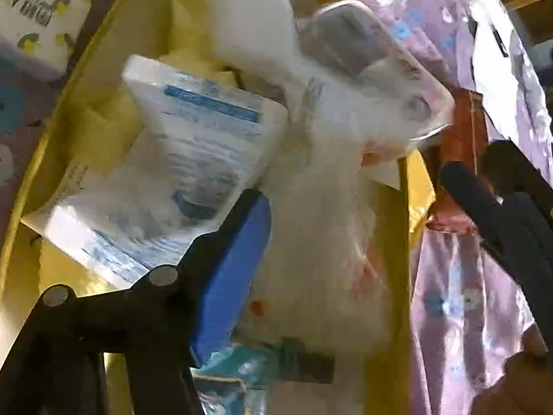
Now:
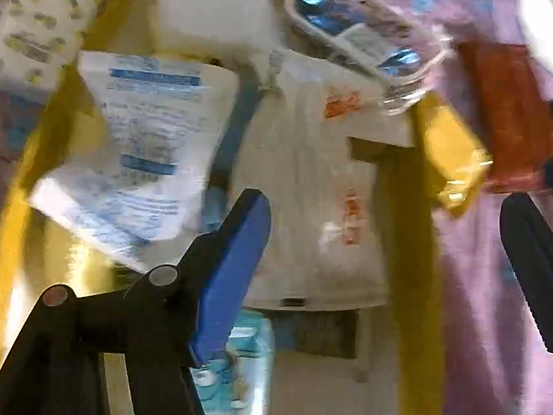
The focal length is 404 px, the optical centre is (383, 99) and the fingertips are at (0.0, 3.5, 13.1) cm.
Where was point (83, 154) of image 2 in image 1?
[105, 174]
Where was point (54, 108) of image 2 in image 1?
[67, 105]
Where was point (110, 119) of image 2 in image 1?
[172, 157]
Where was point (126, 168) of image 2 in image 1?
[182, 214]
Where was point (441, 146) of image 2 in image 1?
[414, 188]
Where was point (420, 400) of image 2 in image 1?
out of view
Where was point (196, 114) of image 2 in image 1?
[255, 157]
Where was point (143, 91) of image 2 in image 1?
[208, 125]
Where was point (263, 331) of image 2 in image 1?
[266, 365]
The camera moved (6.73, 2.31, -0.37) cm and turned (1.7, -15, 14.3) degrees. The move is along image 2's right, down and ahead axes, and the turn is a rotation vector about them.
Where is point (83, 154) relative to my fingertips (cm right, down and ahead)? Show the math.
In image 1: (105, 174)
Lens distortion: too large to triangulate
Depth by eye ≈ 12.1 cm
Right of the camera ≈ -11.4 cm
Down from the camera ≈ 2.1 cm
From the fingertips = (right, down, depth) - fingertips = (-11.4, 2.1, 12.1) - (0.0, 3.5, 13.1) = (-11.4, -1.4, -1.0) cm
If I closed now, would that point be between the fingertips? no
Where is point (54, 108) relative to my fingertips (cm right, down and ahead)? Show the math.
In image 1: (67, 105)
Lens distortion: too large to triangulate
Depth by eye ≈ 12.5 cm
Right of the camera ≈ -13.6 cm
Down from the camera ≈ 0.4 cm
From the fingertips = (right, down, depth) - fingertips = (-13.6, 0.4, 12.5) - (0.0, 3.5, 13.1) = (-13.6, -3.1, -0.6) cm
If I closed now, would that point be between the fingertips? no
